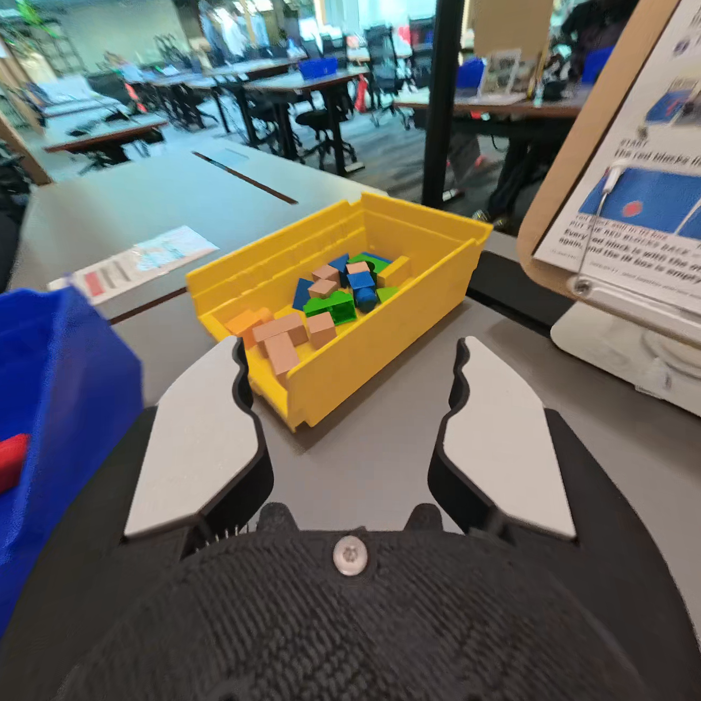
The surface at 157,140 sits 216.7 centimetres from the camera.
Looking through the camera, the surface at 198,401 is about 8.7 centimetres away.
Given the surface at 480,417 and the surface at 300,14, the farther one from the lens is the surface at 300,14.
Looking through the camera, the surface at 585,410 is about 27.7 centimetres away.
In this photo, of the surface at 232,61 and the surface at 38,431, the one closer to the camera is the surface at 38,431.
